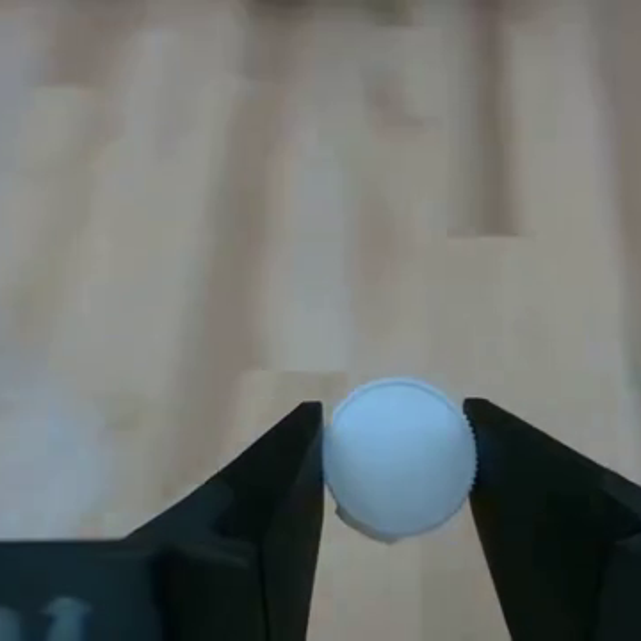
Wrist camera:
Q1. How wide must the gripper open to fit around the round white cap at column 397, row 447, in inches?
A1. 1.0 in.

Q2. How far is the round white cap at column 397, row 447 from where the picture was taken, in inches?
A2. 3.7 in.

